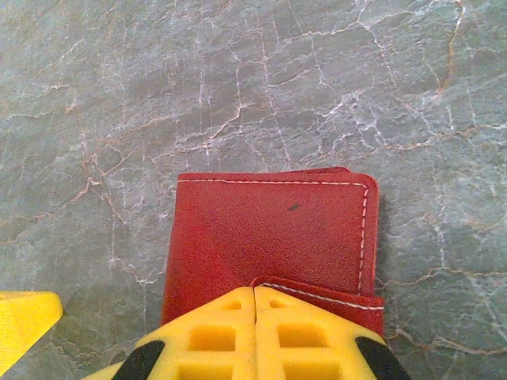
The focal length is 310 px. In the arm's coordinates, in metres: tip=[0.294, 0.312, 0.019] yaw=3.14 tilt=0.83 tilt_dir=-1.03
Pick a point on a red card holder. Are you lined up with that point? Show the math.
Red card holder: at (299, 229)
Going straight down, the gripper lands at: (270, 300)
Offset right in the picture ≈ 0.014 m
Offset up in the picture ≈ 0.022 m
Picture right, in the arm's axes = (cos(yaw), sin(yaw)) = (cos(3.14), sin(3.14)) = (-1.000, 0.002)
Picture up, in the arm's axes = (-sin(yaw), cos(yaw)) = (-0.002, -1.000)
Move = offset right * picture right + offset up * picture up = 0.014 * (-1.000, 0.002) + 0.022 * (-0.002, -1.000) = (-0.014, -0.022) m
Target = tip + move = (0.294, 0.312) + (-0.014, -0.022) = (0.280, 0.290) m
Distance to move = sqrt((-0.014)^2 + (-0.022)^2) = 0.026 m
Lined up (within 0.02 m)? 0.026 >= 0.02, so no
